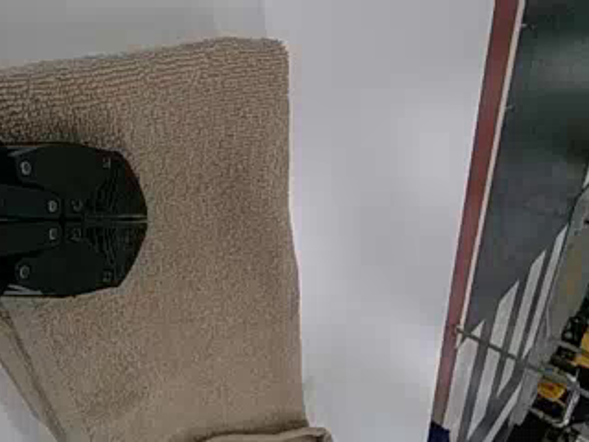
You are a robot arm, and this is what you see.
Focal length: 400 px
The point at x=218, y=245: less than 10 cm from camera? No.
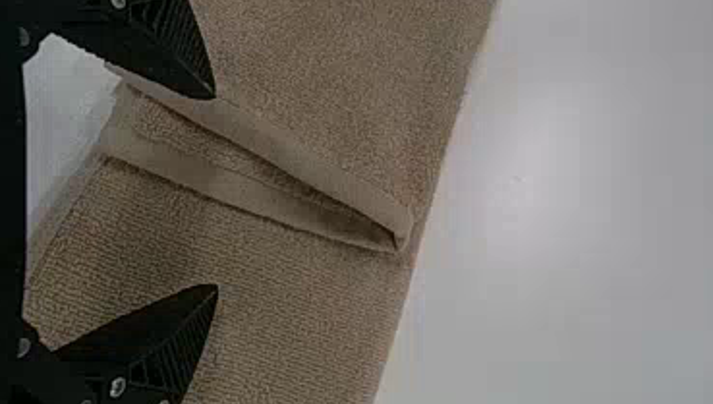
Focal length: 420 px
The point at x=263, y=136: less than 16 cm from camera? No.
